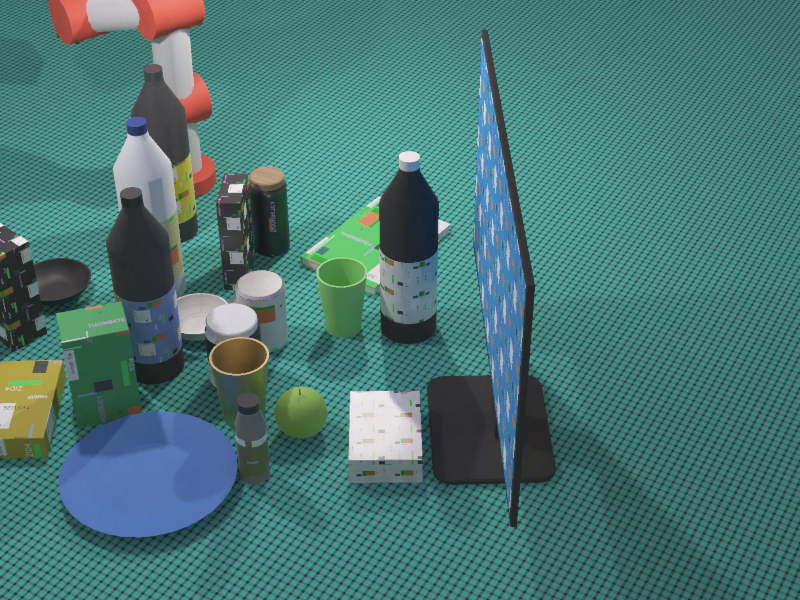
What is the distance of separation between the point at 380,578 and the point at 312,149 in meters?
1.053

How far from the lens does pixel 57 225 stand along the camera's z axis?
2.370 metres

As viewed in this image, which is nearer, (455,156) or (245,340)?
(245,340)

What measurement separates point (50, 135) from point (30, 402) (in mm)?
815

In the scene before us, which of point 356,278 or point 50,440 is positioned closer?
point 50,440

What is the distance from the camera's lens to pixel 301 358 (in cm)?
208.6

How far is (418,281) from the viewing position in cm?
204.3

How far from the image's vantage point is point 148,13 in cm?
221.9

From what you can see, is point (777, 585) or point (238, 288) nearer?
point (777, 585)

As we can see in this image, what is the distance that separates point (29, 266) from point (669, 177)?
3.769 ft

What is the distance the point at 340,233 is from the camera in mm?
2323

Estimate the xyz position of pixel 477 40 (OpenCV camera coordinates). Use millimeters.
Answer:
(165, -554, 2922)

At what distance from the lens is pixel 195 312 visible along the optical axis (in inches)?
85.14

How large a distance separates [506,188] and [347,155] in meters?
0.972

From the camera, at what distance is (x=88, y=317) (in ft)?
6.271

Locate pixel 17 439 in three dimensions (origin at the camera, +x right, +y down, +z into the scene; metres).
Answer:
(-0.529, 0.193, 1.893)

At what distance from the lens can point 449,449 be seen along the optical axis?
191.4 cm
